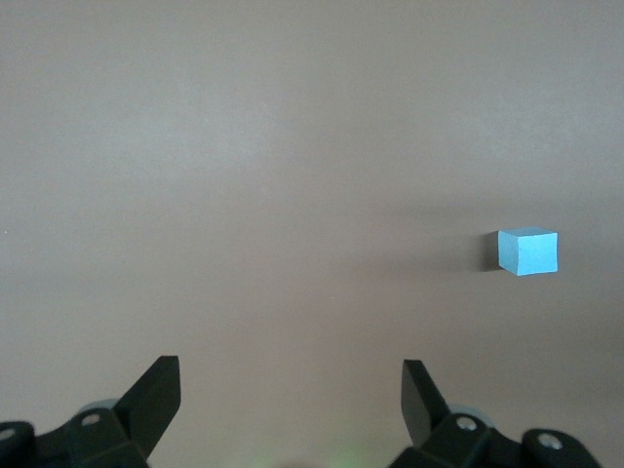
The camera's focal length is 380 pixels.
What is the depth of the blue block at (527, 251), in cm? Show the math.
Physical span ≈ 7.3 cm
Endpoints: (527, 227), (527, 274)
Apparent span = 274 − 227 = 47 px
Depth = focal length × physical span / apparent span = 380 × 7.3 / 47 = 59.0 cm
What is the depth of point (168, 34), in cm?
56.5
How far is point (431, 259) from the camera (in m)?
0.620
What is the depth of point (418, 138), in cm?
58.6
